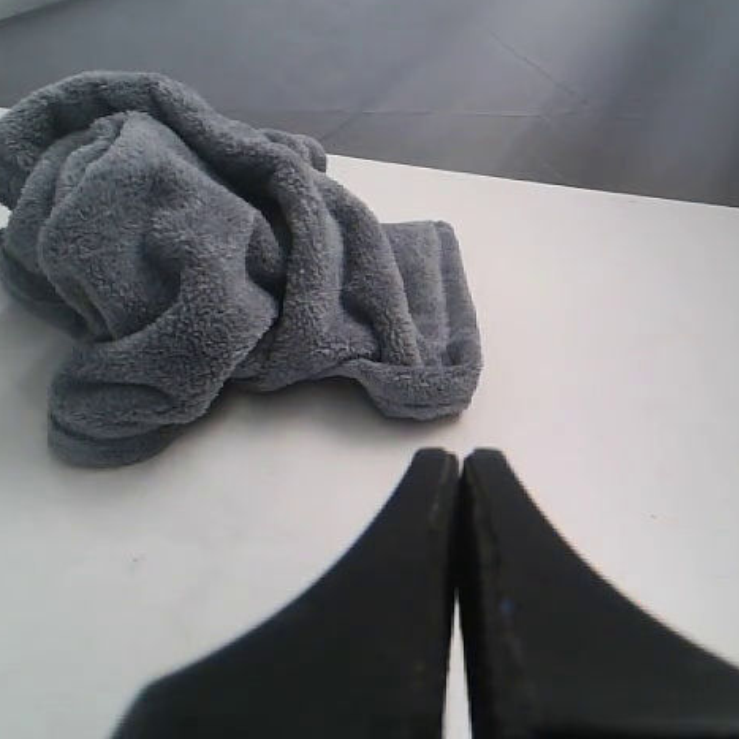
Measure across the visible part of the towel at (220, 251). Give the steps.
True size ≈ 26.6 cm
Edge pixels: (3, 284), (420, 221)
Size in the image = √((420 − 3)² + (284 − 221)²) = 422 px
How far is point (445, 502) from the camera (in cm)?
9.7
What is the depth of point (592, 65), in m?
1.04
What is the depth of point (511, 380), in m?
0.45
